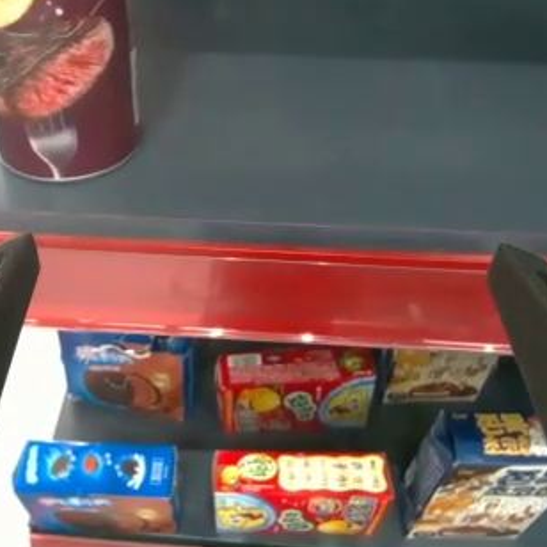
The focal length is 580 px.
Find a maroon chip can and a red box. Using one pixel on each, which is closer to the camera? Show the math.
Maroon chip can: pixel (41, 16), depth ≈ 18.7 cm
Red box: pixel (320, 492), depth ≈ 42.9 cm
Depths: 18.7 < 42.9
Closer: maroon chip can
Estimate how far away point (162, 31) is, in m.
0.32
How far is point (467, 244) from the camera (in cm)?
21.4
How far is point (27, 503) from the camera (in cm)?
43.8
